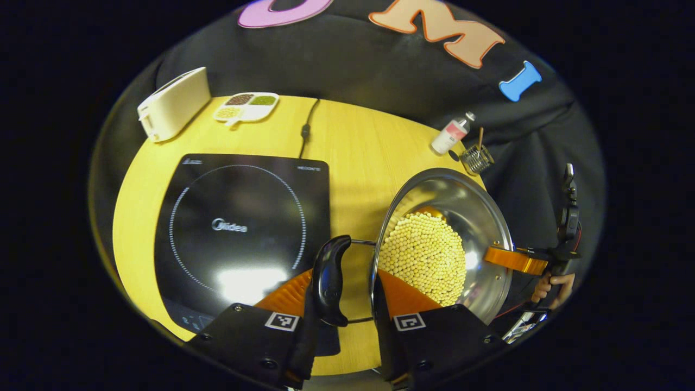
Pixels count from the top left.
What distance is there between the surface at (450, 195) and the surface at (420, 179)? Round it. About 3 inches, straight-line.
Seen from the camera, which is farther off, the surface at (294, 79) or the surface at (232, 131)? The farther one is the surface at (294, 79).
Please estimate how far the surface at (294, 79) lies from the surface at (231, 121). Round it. About 9 inches, straight-line.
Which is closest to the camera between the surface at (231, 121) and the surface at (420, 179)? The closer one is the surface at (420, 179).
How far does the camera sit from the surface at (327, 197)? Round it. Around 10 inches.
